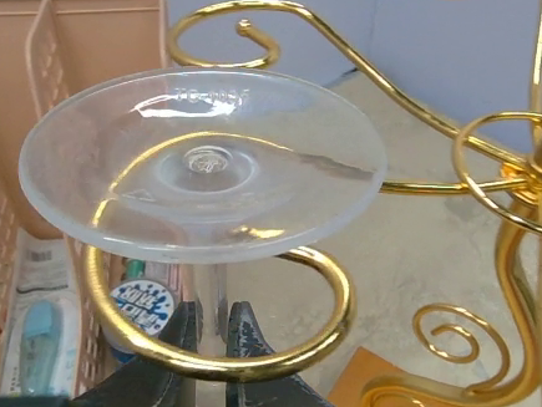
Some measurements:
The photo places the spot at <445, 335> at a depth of 47.1 cm.
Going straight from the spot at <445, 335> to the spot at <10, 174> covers 43.4 cm.
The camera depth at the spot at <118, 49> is 36.7 cm.
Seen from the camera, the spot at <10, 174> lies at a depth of 42.3 cm.
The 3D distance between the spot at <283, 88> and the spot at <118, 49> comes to 28.7 cm.
